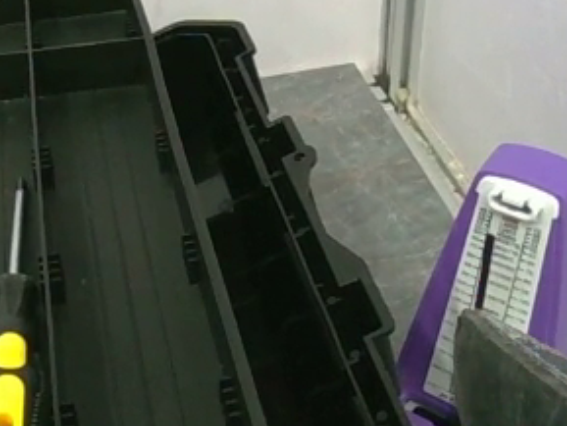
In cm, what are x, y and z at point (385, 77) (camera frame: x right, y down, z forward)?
(9.5, -12.9, 82.3)

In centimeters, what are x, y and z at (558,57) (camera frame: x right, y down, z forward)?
(17.5, -9.9, 56.3)

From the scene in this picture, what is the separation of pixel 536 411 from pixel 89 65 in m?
0.331

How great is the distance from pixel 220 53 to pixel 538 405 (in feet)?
1.366

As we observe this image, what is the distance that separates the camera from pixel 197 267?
30.5cm

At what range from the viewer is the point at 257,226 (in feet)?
1.327

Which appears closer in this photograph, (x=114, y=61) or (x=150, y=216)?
(x=150, y=216)

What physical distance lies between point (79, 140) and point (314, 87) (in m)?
0.428

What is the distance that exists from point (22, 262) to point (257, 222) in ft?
0.416

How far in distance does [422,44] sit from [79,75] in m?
0.435

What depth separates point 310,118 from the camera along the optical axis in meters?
0.738

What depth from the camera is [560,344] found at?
38.2 centimetres

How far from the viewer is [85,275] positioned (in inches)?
12.17

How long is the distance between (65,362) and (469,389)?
170mm

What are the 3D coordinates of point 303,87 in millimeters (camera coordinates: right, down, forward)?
(16, -114, 780)

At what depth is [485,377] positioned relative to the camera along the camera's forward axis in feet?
0.442

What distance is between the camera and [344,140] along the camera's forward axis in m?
0.713

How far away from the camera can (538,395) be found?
0.114 meters

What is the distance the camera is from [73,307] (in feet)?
0.975
